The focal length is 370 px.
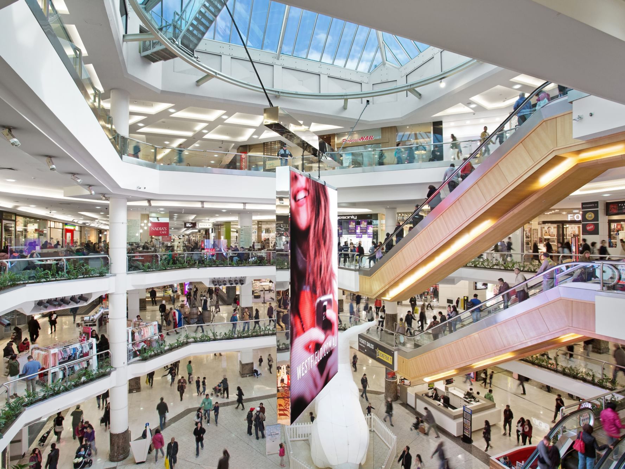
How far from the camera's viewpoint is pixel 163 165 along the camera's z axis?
12828mm

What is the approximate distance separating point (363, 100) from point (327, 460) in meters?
15.8

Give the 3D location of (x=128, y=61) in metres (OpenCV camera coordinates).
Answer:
(-5.55, -5.21, 10.99)

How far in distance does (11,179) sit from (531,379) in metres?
21.0

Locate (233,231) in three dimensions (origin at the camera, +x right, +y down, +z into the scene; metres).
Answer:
(-7.82, -0.31, 35.91)

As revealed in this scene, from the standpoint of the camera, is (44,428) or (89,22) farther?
(44,428)

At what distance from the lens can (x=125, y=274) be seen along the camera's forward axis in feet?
39.5

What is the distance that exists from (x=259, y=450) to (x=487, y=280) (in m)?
10.9

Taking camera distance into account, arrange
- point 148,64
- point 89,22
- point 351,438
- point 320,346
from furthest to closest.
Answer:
point 148,64, point 351,438, point 89,22, point 320,346

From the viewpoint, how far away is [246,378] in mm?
17828

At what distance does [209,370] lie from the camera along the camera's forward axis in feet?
60.6

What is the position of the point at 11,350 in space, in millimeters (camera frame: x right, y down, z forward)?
(-10852, 4191, 13148)

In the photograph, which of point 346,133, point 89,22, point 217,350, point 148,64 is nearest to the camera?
point 89,22

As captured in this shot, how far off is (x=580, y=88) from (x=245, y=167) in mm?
12211

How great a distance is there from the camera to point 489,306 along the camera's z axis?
9.82m

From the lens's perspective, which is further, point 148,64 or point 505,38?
point 148,64

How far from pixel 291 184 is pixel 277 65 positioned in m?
14.3

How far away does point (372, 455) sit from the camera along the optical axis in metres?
11.2

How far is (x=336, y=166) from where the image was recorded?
15.4 m

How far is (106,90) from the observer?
1229 cm

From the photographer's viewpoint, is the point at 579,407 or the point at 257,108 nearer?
the point at 579,407

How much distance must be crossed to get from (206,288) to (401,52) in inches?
938

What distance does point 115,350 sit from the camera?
11.8 meters
